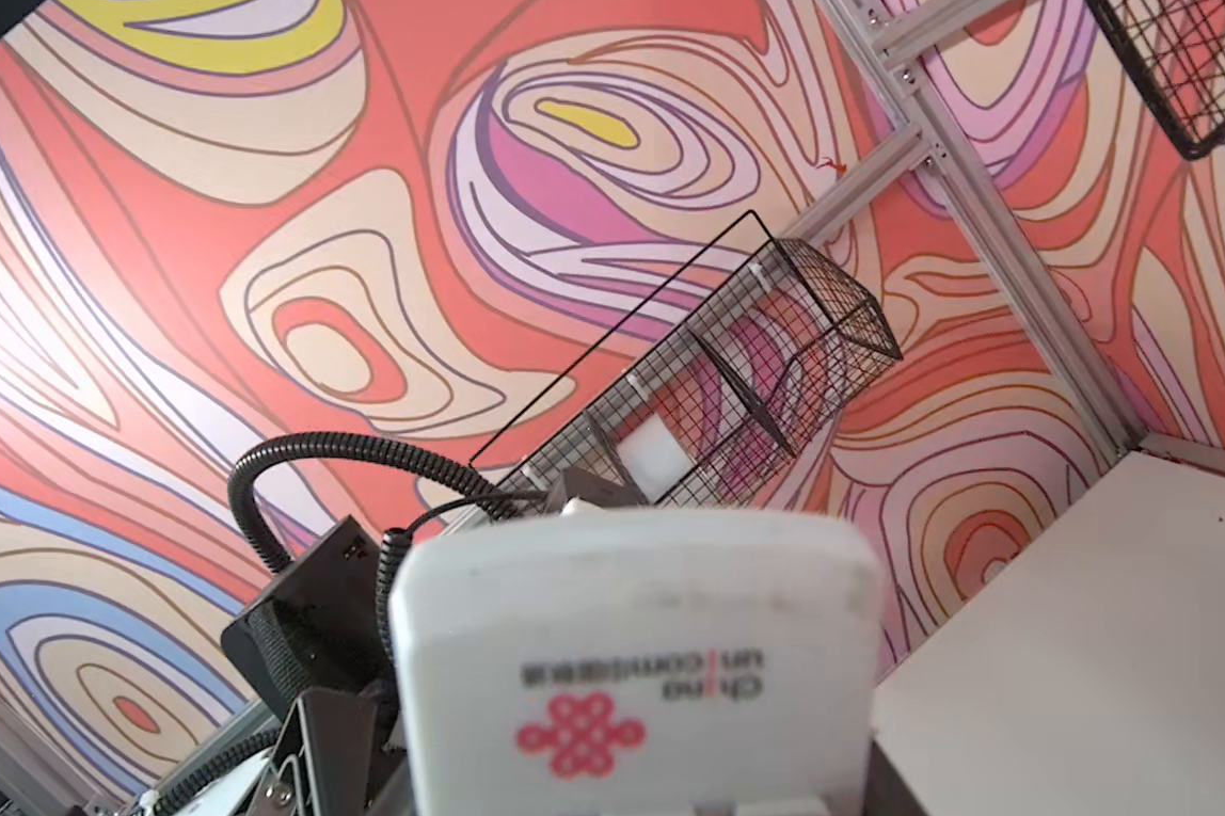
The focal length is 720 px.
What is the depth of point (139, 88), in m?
0.633
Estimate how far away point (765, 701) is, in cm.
7.2
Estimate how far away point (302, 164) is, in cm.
65.5
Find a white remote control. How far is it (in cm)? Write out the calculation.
Pixel: (635, 660)
Opposite edges: (409, 756), (866, 756)
Apparent size = 866 - 409 = 457 px
True size ≈ 4.7 cm
Depth = focal length · true size / apparent size = 720 · 4.7 / 457 = 7.4 cm
